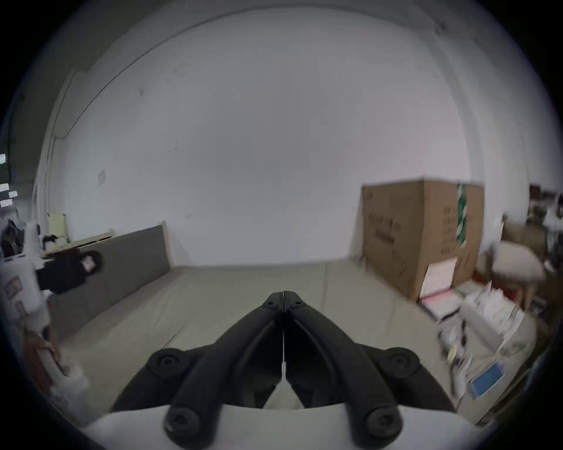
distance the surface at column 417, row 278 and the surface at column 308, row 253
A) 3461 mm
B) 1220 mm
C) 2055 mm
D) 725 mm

D

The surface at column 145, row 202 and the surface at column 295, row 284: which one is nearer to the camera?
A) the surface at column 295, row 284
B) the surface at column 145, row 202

A

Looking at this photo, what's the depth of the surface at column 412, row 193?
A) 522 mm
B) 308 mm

A

